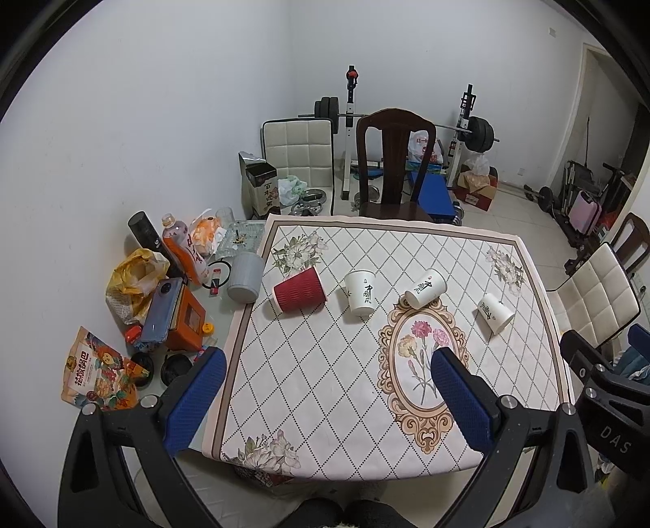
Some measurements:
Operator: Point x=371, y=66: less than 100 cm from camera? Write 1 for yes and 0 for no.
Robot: 0
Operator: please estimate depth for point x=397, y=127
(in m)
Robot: ~1.056 m
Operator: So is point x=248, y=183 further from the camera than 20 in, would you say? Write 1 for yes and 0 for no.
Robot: 1
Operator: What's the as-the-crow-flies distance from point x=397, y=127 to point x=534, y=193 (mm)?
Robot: ~2434 mm
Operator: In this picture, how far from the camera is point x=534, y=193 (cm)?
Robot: ~213.3 cm
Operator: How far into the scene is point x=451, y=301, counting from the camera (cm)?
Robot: ~57.9 cm
